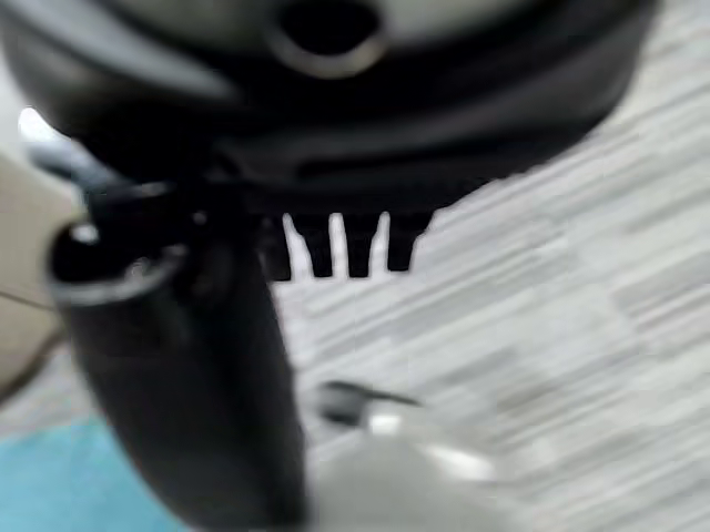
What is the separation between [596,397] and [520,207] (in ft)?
1.165

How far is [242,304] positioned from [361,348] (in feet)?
1.885

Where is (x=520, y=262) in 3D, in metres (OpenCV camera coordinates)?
(0.313, -0.027, 0.622)

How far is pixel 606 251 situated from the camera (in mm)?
596

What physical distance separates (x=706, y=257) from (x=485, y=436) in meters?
0.481

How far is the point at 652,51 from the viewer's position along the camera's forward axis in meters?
0.690

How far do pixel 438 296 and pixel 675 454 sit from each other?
422mm

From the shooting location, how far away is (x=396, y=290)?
2.157 ft

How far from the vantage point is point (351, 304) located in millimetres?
670

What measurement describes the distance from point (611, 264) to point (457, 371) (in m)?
0.331

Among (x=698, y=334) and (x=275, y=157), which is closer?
(x=275, y=157)

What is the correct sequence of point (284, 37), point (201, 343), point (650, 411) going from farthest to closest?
point (650, 411) > point (201, 343) > point (284, 37)

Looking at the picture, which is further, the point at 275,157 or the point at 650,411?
the point at 650,411

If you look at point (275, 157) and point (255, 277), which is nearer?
point (275, 157)

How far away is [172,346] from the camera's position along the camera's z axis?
70 mm

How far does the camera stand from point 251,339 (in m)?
0.082

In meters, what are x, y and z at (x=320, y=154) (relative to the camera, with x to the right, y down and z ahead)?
(-0.006, -0.022, 0.060)

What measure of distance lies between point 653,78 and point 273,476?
976mm

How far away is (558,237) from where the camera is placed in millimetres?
620

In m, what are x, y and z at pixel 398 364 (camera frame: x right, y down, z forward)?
(0.084, 0.161, 0.614)

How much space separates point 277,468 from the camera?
10.1 cm

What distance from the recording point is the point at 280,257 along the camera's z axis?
0.396 ft

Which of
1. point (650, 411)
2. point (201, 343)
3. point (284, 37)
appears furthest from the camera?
point (650, 411)
